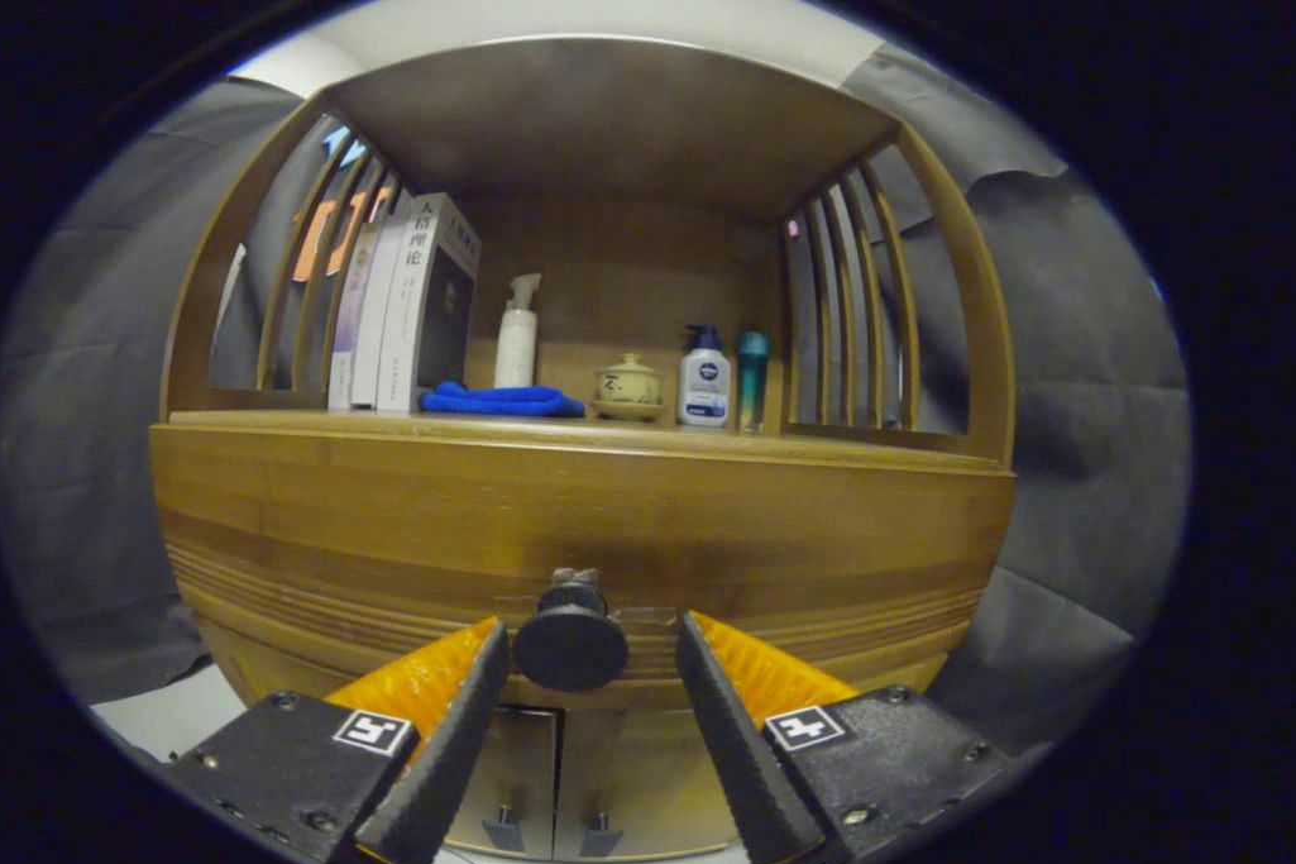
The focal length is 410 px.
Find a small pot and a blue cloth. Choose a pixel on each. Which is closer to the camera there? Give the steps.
Small pot: at (625, 383), depth ≈ 41.9 cm
Blue cloth: at (535, 400), depth ≈ 35.3 cm
Compare the depths: 35.3 < 41.9
Closer to the camera: blue cloth
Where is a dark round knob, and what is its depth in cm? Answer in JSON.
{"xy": [568, 640], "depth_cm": 10.9}
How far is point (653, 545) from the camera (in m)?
0.15
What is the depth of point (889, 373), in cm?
28.8
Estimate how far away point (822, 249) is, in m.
0.36
